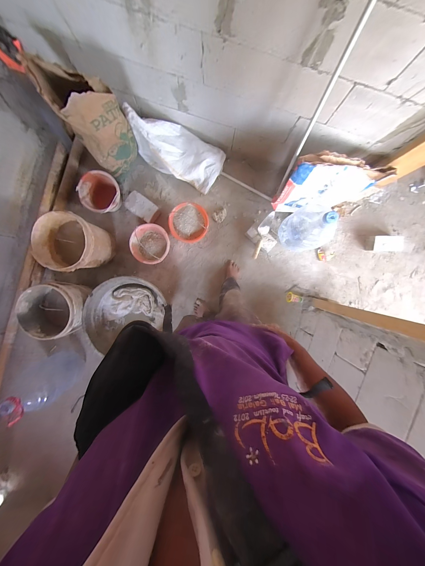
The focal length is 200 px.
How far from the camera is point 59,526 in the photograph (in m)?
0.158

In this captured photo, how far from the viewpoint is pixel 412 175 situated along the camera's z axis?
1202 millimetres

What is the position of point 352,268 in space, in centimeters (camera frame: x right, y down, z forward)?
(94.4, -9.7, 132.5)

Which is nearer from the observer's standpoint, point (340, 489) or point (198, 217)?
point (340, 489)

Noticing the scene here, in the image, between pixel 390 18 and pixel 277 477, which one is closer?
pixel 277 477

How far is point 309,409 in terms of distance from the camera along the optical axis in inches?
8.22

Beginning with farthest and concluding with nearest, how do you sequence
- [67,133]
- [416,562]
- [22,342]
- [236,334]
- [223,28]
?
[22,342] → [67,133] → [223,28] → [236,334] → [416,562]

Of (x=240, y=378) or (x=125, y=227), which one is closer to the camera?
(x=240, y=378)

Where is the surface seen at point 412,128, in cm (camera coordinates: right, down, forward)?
(77.5, -60.2, 76.4)

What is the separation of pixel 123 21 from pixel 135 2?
3.76 inches

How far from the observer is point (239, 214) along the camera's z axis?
1.279 meters

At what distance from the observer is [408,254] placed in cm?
128.0

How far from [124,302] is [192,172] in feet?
2.878

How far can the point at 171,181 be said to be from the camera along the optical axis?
1239mm

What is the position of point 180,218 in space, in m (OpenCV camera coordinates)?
(-0.189, -0.376, 1.148)

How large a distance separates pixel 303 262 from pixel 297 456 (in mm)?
1279

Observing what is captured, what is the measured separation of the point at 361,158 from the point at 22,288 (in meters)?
1.961

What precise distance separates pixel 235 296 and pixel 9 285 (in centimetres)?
142.5

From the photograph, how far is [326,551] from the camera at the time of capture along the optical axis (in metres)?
0.126

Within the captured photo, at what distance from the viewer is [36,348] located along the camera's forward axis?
1.302 m

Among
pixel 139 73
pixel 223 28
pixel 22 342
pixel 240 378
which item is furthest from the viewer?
pixel 22 342

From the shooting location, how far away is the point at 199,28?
2.100ft

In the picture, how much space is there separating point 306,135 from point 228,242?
0.657 m
